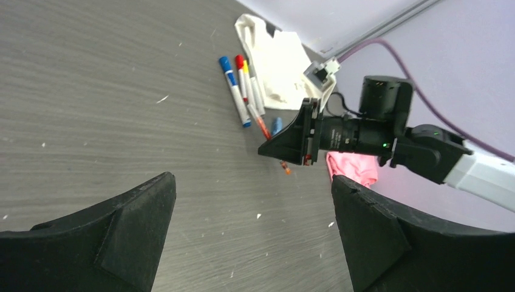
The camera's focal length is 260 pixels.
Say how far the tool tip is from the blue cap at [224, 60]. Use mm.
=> The blue cap at [224, 60] is 403 mm away.
